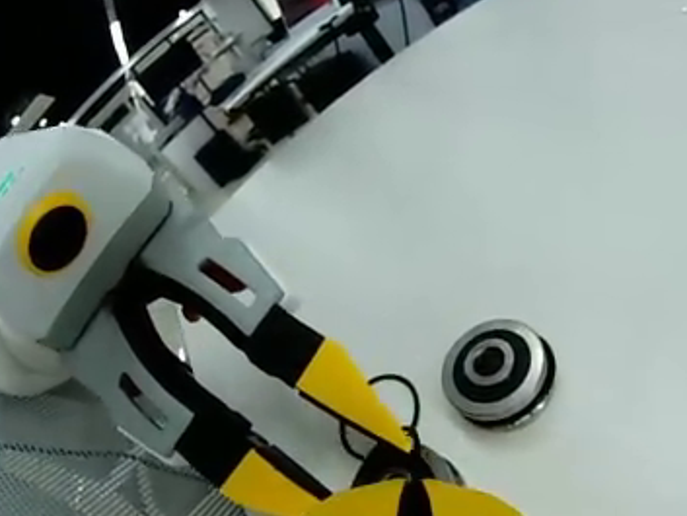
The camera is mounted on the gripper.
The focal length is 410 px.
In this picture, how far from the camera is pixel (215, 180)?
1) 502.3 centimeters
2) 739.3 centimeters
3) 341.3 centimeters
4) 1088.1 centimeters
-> 3) 341.3 centimeters
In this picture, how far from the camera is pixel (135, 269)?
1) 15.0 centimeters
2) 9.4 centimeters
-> 1) 15.0 centimeters
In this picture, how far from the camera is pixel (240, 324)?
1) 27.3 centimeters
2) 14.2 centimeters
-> 2) 14.2 centimeters
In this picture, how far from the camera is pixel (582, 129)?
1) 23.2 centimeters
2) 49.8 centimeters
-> 1) 23.2 centimeters
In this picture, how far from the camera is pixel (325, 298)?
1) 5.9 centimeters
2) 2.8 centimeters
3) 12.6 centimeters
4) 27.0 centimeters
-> 4) 27.0 centimeters
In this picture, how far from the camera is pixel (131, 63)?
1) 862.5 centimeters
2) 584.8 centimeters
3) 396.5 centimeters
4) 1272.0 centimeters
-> 3) 396.5 centimeters
